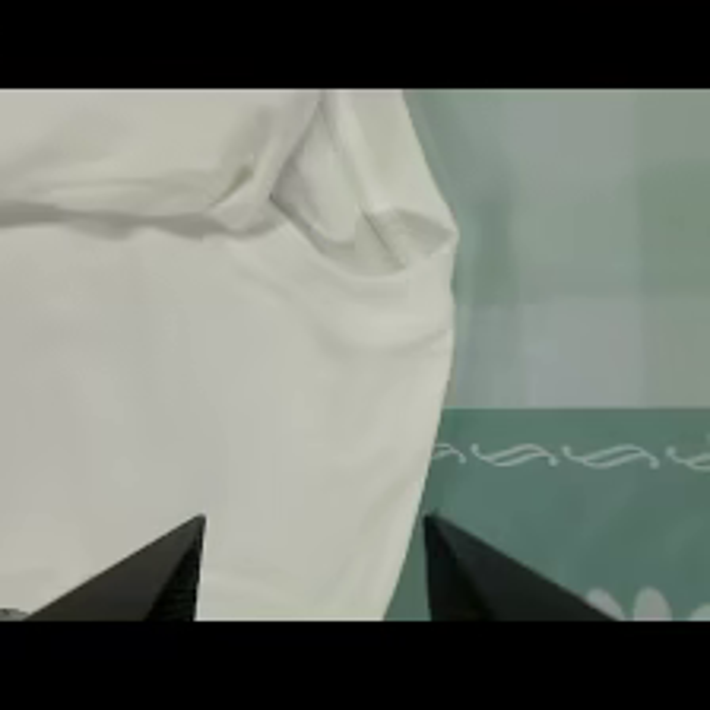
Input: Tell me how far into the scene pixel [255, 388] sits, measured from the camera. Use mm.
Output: Close to 340 mm.
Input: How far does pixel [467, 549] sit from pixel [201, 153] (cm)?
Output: My estimate is 21.4 cm.
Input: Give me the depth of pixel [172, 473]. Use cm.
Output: Close to 37.7 cm.
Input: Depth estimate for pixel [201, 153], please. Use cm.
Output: I'd estimate 30.9 cm.
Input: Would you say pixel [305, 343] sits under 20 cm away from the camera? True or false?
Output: False.
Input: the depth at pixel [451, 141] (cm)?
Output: Estimated at 26.9 cm.
